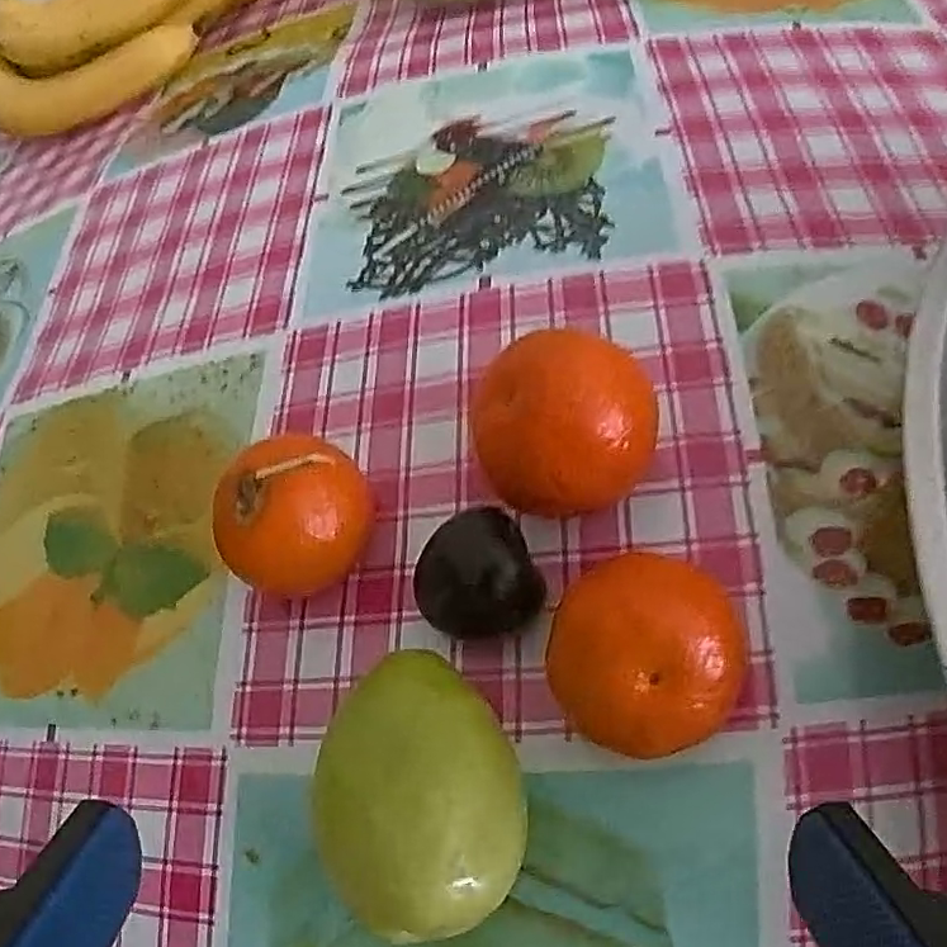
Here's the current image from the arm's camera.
What would the green fruit at pixel (x=416, y=799) measure tip to tip?
1: 3.1 cm
2: 5.3 cm
2: 5.3 cm
Determine the physical width of the green fruit at pixel (x=416, y=799).
1: 28.0 cm
2: 3.7 cm
3: 7.2 cm
4: 14.2 cm
2: 3.7 cm
Tell me how far into the scene the green fruit at pixel (x=416, y=799) sits, measured from the camera.
1: 12.5 cm
2: 6.6 cm
1: 12.5 cm
